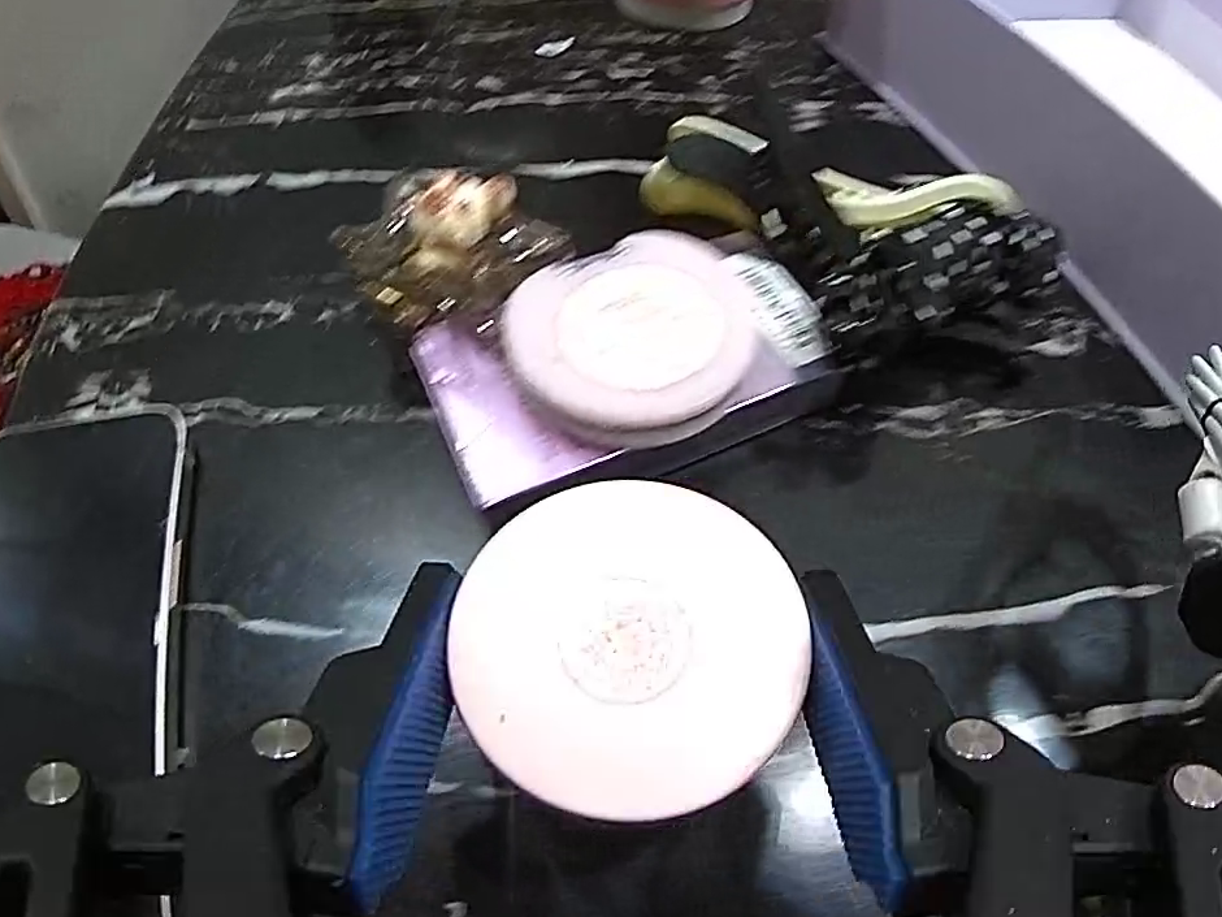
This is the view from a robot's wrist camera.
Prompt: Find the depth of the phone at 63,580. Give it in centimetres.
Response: It's roughly 14.5 centimetres from the lens.

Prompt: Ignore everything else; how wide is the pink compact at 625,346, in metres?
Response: Probably around 0.054 metres.

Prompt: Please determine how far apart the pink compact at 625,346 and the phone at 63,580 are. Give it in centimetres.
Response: Roughly 14.0 centimetres.

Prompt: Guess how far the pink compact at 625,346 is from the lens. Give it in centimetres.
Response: Looks like 16.6 centimetres.

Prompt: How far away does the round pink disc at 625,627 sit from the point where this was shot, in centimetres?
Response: The camera is 10.2 centimetres from the round pink disc at 625,627.

